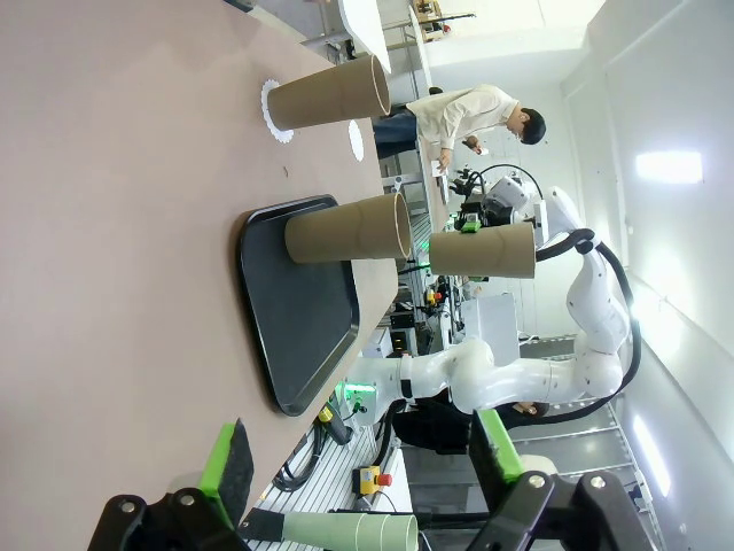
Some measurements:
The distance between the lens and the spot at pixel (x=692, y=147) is 89.6 inches.
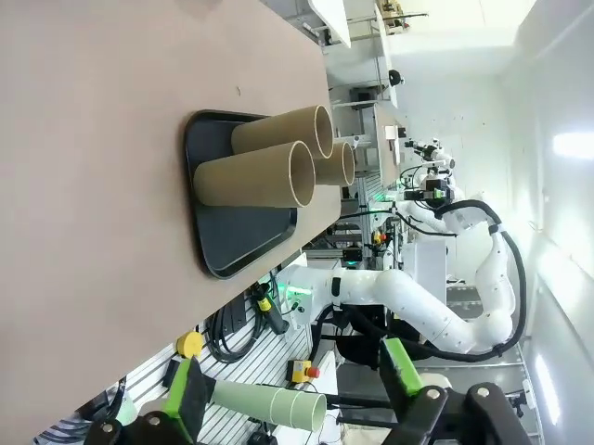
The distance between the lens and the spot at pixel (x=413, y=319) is 35.3 inches.
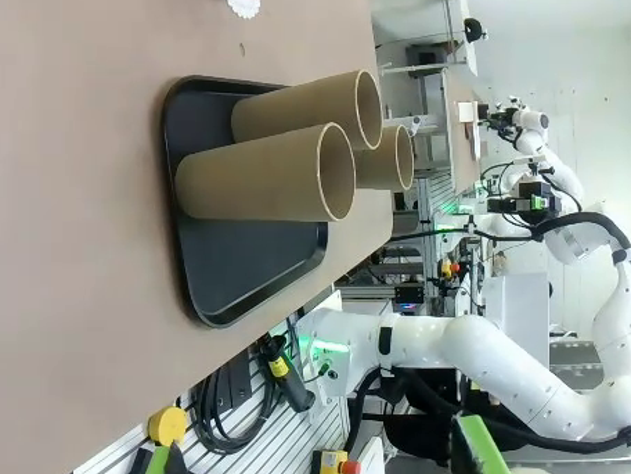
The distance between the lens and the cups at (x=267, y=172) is 16.5 inches.
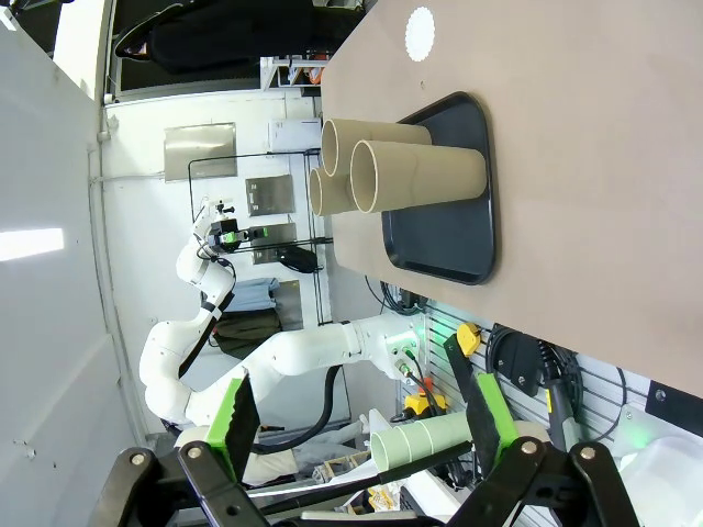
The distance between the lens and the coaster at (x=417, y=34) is 22.4 inches.
